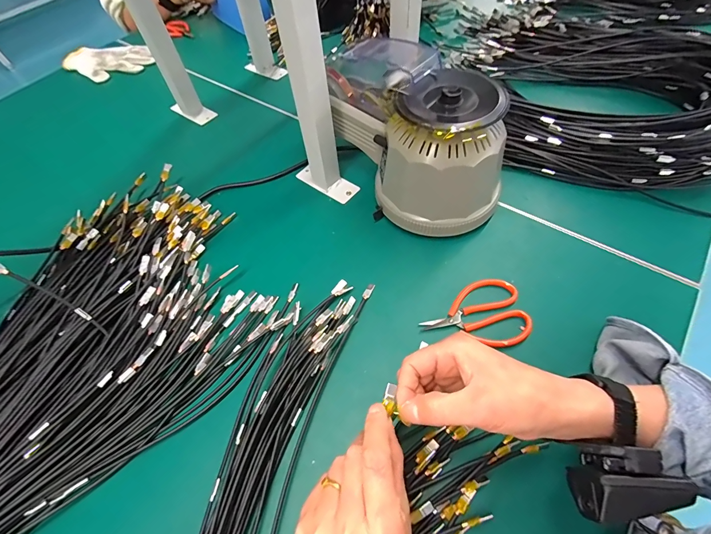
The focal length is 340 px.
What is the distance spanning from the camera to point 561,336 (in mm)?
373

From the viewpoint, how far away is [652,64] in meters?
0.557

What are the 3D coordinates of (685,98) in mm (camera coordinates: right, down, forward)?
(517, -264, 535)

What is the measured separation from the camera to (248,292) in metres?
0.416

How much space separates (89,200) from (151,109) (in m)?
0.218

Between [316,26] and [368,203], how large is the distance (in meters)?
0.213

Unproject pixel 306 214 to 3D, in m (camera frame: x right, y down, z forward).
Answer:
(-0.069, -0.075, 0.484)

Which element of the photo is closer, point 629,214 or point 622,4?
point 629,214

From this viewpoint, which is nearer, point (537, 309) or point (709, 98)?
point (537, 309)

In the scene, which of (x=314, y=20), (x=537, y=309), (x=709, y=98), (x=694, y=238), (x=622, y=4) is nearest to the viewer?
(x=314, y=20)

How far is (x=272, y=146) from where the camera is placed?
587 mm

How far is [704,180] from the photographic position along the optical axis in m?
0.450

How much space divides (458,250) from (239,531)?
36.0 centimetres

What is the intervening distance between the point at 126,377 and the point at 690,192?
0.694 meters

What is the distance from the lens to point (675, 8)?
70.6 centimetres

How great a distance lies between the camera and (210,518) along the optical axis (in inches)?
10.93

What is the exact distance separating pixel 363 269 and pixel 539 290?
0.675ft

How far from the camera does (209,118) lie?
630 millimetres

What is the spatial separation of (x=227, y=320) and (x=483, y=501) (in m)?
0.315

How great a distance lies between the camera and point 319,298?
0.401 m

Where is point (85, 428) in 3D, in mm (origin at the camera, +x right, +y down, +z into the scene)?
(-260, 156, 329)

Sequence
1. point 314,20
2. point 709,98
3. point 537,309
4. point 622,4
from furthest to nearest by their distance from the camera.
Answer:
1. point 622,4
2. point 709,98
3. point 537,309
4. point 314,20
